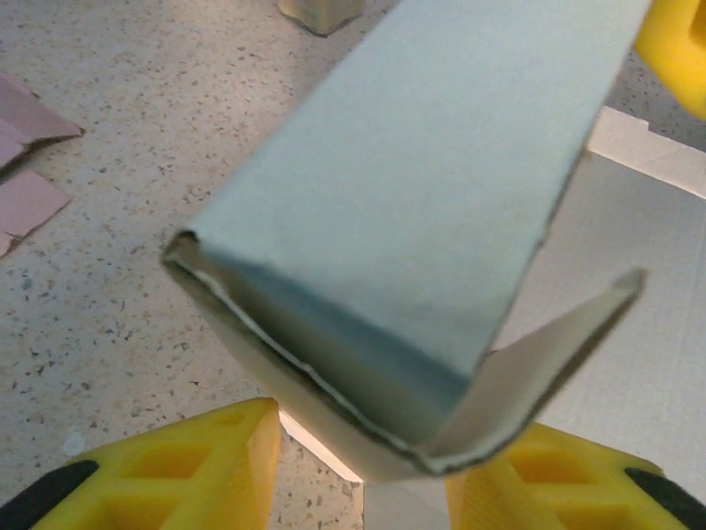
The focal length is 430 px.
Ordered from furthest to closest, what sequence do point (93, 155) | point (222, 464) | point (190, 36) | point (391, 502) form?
point (190, 36) → point (93, 155) → point (391, 502) → point (222, 464)

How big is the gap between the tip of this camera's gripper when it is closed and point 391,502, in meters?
0.066

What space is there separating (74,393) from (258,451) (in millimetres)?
114

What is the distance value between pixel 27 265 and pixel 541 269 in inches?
8.60

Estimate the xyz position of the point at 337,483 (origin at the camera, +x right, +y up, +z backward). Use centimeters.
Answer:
(-0.5, -7.3, -14.3)

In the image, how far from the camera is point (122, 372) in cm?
15.8

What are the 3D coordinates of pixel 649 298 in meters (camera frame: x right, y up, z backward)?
(0.126, -0.015, -0.181)

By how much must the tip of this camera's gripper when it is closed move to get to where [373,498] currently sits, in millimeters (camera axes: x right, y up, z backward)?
(5, -43, -48)

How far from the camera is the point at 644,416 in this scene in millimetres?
157

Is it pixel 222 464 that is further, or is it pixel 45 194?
pixel 45 194

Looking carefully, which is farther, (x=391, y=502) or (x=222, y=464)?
(x=391, y=502)

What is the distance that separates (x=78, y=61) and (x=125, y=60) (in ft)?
0.085

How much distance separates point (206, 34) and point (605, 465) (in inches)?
11.35

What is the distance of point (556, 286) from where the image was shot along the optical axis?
182mm

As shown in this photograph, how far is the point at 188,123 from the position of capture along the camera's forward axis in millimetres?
222

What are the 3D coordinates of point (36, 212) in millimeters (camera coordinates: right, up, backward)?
(-139, 23, -188)

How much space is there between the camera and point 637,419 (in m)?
0.156

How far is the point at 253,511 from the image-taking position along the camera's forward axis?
0.246 ft

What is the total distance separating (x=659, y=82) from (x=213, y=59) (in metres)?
0.264

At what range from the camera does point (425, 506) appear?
14.0 cm

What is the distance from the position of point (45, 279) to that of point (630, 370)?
237 millimetres

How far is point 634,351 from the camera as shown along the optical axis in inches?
6.64

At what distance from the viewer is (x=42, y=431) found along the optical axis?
147mm

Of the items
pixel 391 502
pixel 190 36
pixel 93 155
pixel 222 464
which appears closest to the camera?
pixel 222 464

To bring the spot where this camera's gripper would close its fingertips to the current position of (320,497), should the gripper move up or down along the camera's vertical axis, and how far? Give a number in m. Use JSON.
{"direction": "down", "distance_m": 0.042}

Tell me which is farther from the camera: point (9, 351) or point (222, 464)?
point (9, 351)

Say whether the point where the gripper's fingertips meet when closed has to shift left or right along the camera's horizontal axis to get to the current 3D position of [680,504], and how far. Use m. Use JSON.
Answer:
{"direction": "right", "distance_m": 0.041}
